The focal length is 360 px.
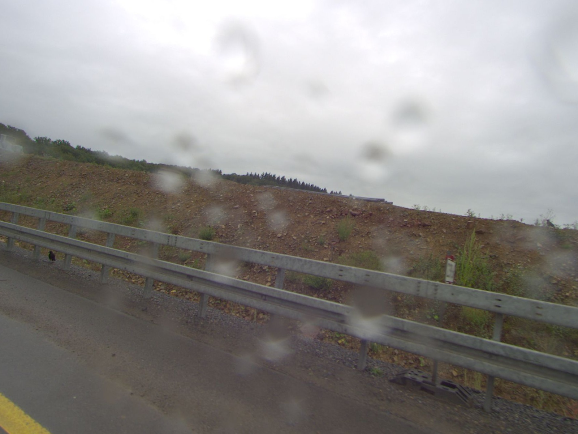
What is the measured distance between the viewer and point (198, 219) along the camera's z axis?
15.0m

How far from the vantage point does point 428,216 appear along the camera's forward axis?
475 inches

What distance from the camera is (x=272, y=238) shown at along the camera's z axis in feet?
41.6

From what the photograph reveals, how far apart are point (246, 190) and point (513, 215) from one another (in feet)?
35.4

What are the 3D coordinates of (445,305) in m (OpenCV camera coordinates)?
(1.74, 0.94, 3.88)

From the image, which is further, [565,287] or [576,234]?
[576,234]

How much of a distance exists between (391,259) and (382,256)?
52 centimetres

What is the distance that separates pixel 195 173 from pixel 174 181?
8.32 feet

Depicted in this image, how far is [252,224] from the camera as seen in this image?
1375 cm

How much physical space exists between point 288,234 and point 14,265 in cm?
768

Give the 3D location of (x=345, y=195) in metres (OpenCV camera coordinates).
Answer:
(2.39, -0.89, 15.11)

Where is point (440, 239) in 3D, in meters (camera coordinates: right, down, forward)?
(4.75, 0.69, 11.04)

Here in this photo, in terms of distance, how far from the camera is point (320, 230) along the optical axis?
41.5 ft

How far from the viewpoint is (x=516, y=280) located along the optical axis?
28.3 ft

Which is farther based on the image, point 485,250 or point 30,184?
point 30,184

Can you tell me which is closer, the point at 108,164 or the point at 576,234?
the point at 576,234

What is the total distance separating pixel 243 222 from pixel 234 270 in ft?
10.5

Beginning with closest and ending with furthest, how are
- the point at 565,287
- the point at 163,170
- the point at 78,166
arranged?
the point at 565,287 < the point at 163,170 < the point at 78,166

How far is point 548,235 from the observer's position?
10150 mm

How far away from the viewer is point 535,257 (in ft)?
31.0

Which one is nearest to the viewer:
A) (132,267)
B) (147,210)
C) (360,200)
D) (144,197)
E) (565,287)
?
(132,267)

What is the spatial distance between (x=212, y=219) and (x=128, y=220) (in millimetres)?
4225

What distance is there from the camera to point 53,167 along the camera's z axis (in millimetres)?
26090
